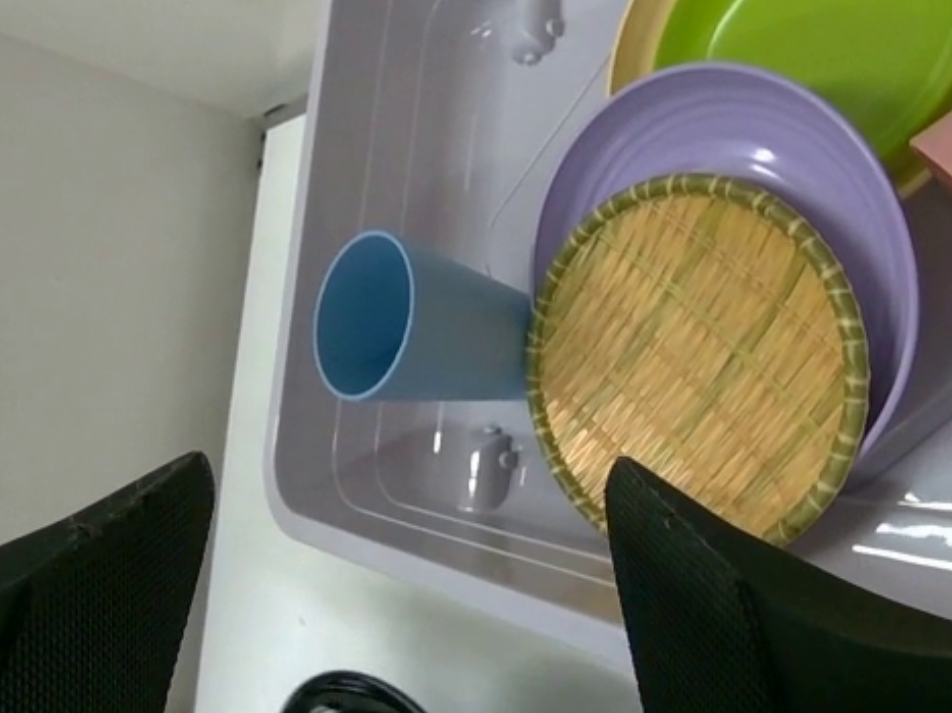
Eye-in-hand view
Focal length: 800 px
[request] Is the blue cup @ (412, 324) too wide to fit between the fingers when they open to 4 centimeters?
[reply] Yes.
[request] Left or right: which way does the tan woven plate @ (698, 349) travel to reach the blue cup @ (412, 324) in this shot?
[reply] Left.
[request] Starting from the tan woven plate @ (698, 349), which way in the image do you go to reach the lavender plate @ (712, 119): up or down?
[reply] Up.
